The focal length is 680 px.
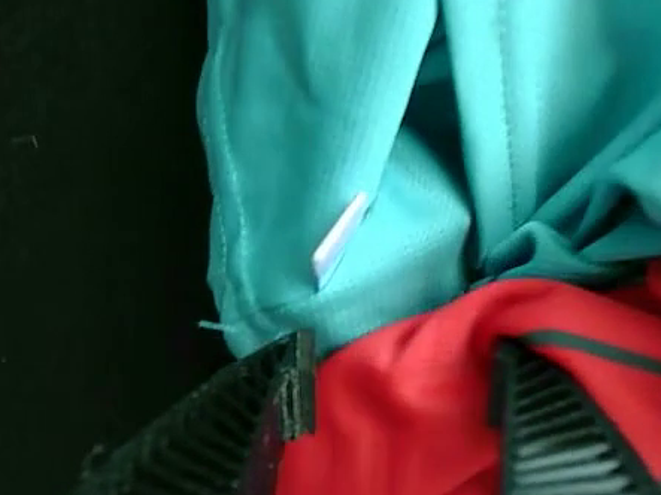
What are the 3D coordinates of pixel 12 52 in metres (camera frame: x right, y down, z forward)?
(-0.094, -0.058, 0.206)

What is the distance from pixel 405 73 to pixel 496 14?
2.2 cm

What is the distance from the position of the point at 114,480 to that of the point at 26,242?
14.2 cm

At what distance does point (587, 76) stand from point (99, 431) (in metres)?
0.17

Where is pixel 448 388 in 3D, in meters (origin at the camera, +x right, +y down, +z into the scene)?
(0.022, 0.027, 0.127)

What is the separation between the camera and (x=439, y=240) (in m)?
0.14

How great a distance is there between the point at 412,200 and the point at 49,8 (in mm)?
134

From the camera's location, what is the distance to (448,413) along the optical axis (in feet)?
0.42

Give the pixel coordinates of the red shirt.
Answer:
(411, 452)

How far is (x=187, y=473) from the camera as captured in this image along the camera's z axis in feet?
0.30

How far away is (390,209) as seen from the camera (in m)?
0.14

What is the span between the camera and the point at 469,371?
0.13 metres

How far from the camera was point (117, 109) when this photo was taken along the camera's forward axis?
0.20 m

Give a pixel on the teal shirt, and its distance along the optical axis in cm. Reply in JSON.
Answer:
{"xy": [530, 81], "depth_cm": 13.3}

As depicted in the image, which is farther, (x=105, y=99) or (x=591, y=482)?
(x=105, y=99)

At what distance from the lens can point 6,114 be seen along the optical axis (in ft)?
0.68

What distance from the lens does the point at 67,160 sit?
0.678ft

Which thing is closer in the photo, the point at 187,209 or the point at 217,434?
the point at 217,434

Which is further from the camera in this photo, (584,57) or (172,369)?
(172,369)
